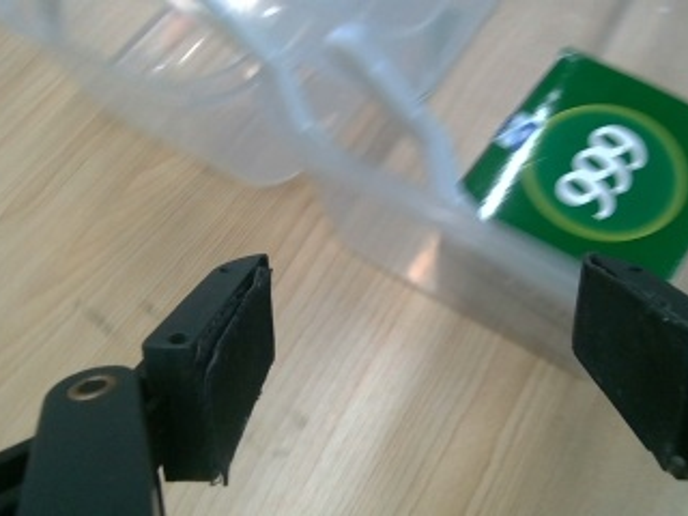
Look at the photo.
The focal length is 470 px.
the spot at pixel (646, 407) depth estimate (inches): 3.0
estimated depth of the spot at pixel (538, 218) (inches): 6.0
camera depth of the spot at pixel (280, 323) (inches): 9.6
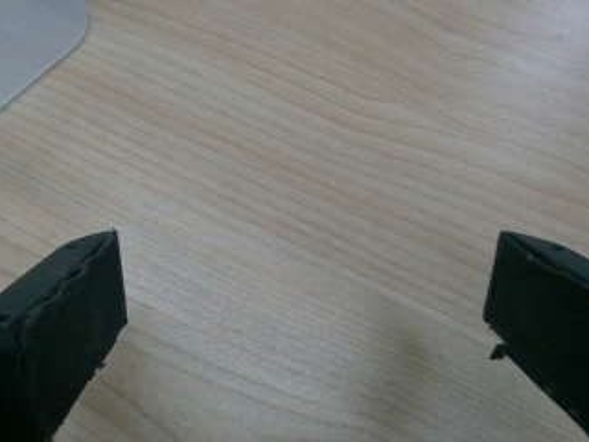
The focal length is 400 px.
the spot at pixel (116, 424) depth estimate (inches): 3.7
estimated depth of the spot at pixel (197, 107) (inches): 5.7
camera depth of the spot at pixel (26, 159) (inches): 4.8
